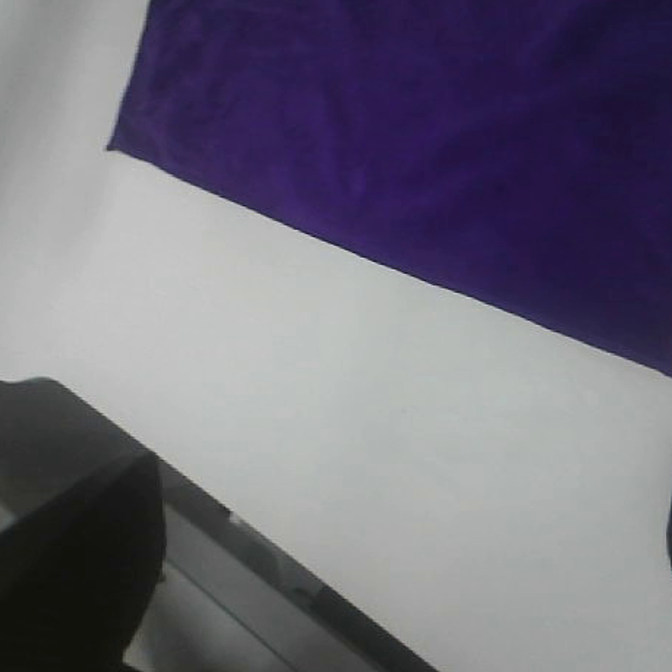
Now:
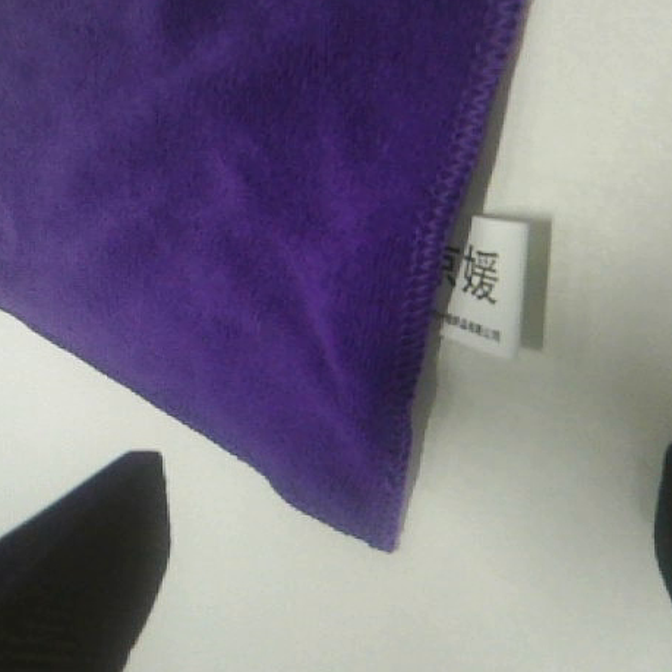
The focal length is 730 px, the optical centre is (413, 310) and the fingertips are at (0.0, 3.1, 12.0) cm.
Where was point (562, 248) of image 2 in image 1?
out of view
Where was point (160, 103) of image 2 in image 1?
[535, 103]
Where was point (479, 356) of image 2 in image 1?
out of view
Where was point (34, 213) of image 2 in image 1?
[390, 173]
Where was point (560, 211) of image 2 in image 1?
out of view
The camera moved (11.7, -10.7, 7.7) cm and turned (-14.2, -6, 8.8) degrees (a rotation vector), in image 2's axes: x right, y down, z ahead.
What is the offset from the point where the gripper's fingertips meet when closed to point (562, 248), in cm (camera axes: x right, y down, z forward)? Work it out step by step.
Same point in image 1: out of view, so can't triangulate
Estimated depth ~ 12.2 cm
Right of the camera = (x - centre x) * depth / focal length = (562 - 413) * 12.2 / 730 = 2.5 cm
Down from the camera = (y - centre y) * depth / focal length = (248 - 310) * 12.2 / 730 = -1.0 cm
Offset = (right, down, depth) - fingertips = (2.5, -1.0, 12.2) - (0.0, 3.1, 12.0) = (2.5, -4.1, 0.2) cm
Would closing now pinch that exact spot? no
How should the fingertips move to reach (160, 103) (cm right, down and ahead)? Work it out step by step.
Same point in image 1: (535, 103)
Lens distortion: small
Corrected for the turn = (535, 103) rotated by (14.2, 6, -8.8) degrees = (581, -145)
Shift in x = 581 - 160 = 421 px
Pixels from centre = 581 - 413 = 168 px
Depth = (focal length * move right - pixels from centre * move ahead) / shift = (730 * 11.7 - 168 * 7.7) / 421 = (8541 - 1293.6) / 421 = 7247.4 / 421 = 17.2 cm
Right of the camera = (x - centre x) * depth / focal length = (160 - 413) * 17.2 / 730 = -6.0 cm
Down from the camera = (y - centre y) * depth / focal length = (103 - 310) * 17.2 / 730 = -4.9 cm
Offset = (right, down, depth) - fingertips = (-6.0, -4.9, 17.2) - (0.0, 3.1, 12.0) = (-6.0, -8.0, 5.2) cm
Would closing now pinch that exact spot? no
